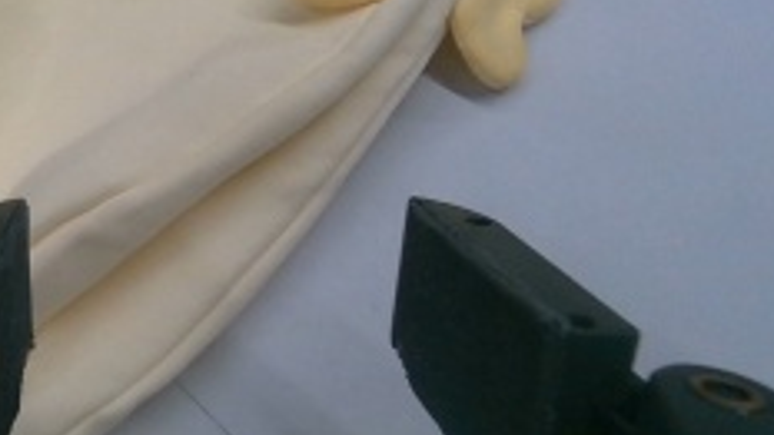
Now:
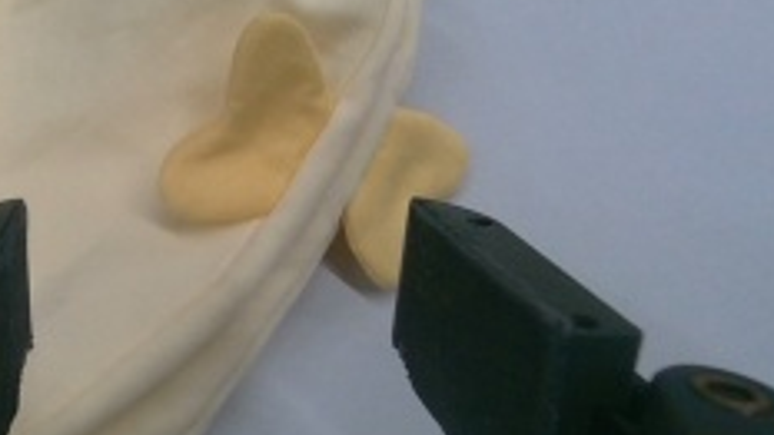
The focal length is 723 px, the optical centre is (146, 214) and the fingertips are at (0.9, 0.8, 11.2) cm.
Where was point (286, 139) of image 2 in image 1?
out of view
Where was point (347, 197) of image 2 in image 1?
out of view
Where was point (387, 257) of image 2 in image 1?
[492, 56]
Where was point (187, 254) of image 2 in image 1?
[301, 39]
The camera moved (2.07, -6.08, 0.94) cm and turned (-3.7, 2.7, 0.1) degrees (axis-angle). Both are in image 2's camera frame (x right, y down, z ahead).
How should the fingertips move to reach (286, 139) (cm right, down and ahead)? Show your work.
In image 1: out of view, so can't triangulate
Depth by eye: about 16.1 cm
Right of the camera = (x - centre x) * depth / focal length = (286 - 146) * 16.1 / 723 = 3.1 cm
Down from the camera = (y - centre y) * depth / focal length = (139 - 214) * 16.1 / 723 = -1.7 cm
From the fingertips = (right, down, depth) - fingertips = (3.1, -1.7, 16.1) - (0.9, 0.8, 11.2) = (2.2, -2.5, 4.9) cm
Between the fingers? no
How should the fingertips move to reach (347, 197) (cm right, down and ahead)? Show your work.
In image 1: out of view, so can't triangulate
Depth by eye: about 16.5 cm
Right of the camera = (x - centre x) * depth / focal length = (347 - 146) * 16.5 / 723 = 4.6 cm
Down from the camera = (y - centre y) * depth / focal length = (197 - 214) * 16.5 / 723 = -0.4 cm
From the fingertips = (right, down, depth) - fingertips = (4.6, -0.4, 16.5) - (0.9, 0.8, 11.2) = (3.7, -1.2, 5.3) cm
Between the fingers? no
